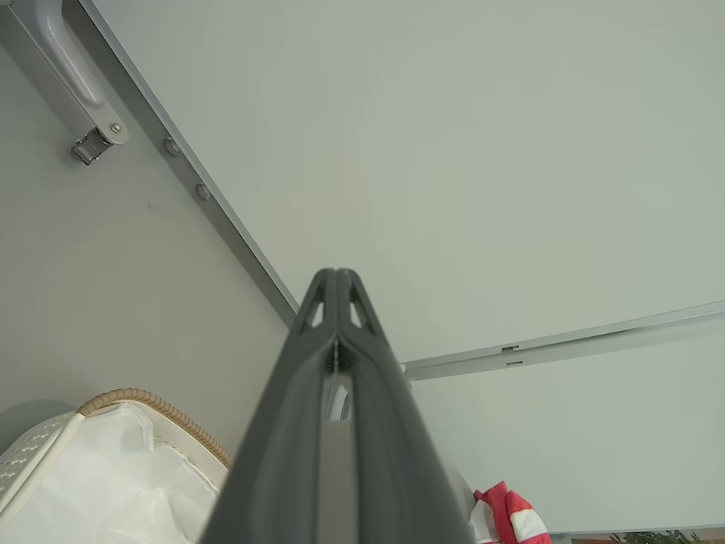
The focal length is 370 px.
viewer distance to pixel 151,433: 356 millimeters
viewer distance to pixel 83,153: 442 millimeters
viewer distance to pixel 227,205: 688 millimeters
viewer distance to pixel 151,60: 557 millimeters
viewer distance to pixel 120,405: 327 millimeters
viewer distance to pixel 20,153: 383 millimeters
